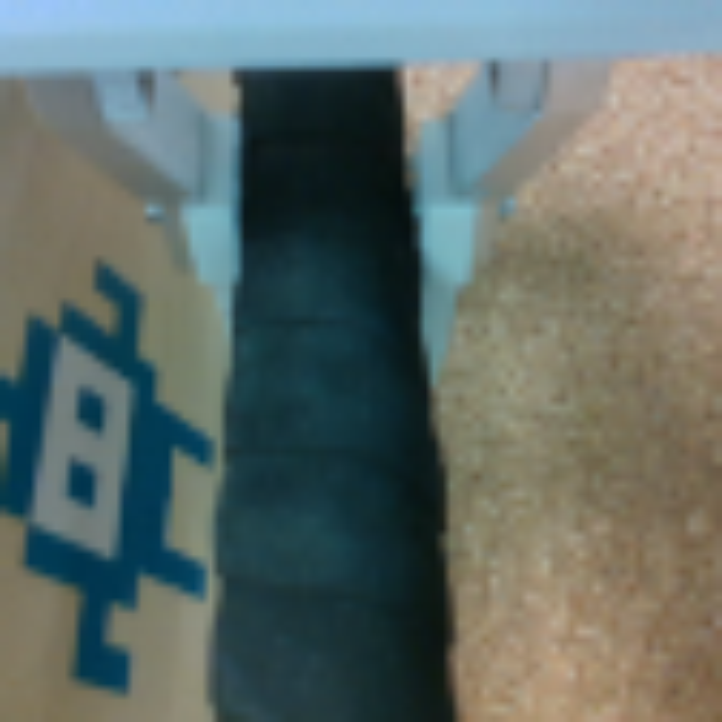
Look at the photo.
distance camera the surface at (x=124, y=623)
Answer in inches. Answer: Looks like 5.6 in.
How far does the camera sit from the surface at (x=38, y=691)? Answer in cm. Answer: Close to 12.4 cm.
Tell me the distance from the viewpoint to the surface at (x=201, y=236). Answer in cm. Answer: Around 14.6 cm.
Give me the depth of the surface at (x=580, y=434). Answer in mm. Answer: Around 272 mm.
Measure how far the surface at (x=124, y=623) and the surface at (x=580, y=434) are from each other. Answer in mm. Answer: It's about 165 mm.
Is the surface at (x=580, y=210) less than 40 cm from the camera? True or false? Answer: True
